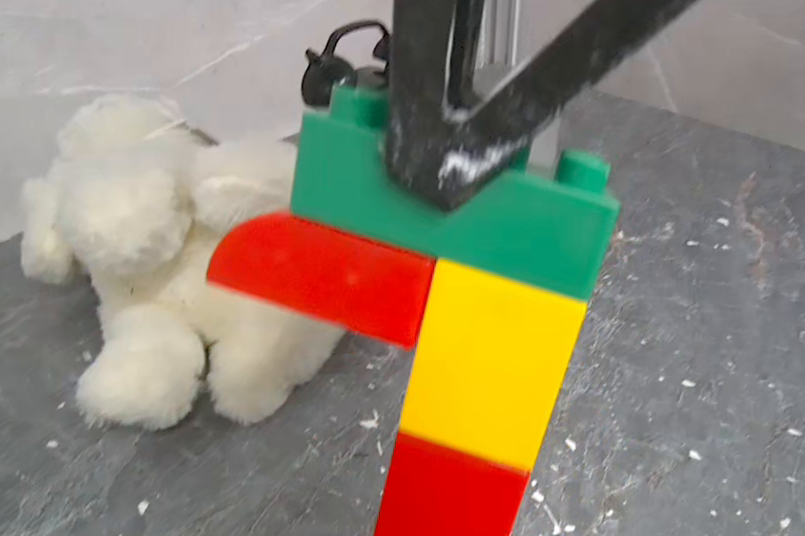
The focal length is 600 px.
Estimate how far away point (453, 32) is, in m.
0.104
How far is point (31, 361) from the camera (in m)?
0.348
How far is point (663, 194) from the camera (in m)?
0.508
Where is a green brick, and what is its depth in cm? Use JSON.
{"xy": [531, 231], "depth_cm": 11.8}
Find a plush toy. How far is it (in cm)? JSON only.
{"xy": [140, 197], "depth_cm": 24.6}
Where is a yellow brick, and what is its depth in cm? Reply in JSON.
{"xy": [501, 330], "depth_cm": 12.5}
